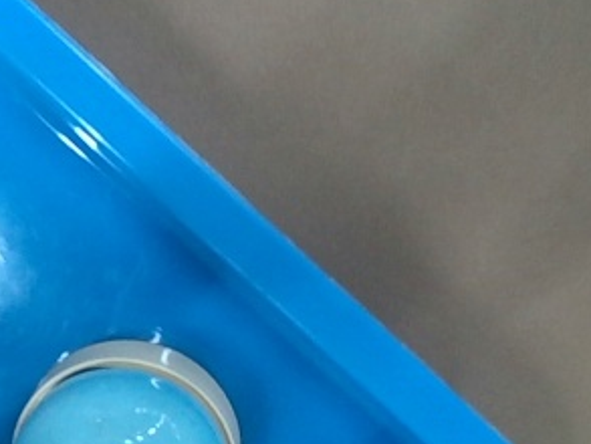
The distance between the lens and point column 113, row 311 is 22.3 cm.
From the viewpoint of this photo, point column 228, row 350 is 22.7 cm away.
The camera depth at point column 464, row 11 is 21.1 cm.
From the look of it, point column 103, row 39 is 20.7 cm from the camera.
Of the two, point column 164, row 180 and point column 335, row 243, the farther is point column 335, row 243.
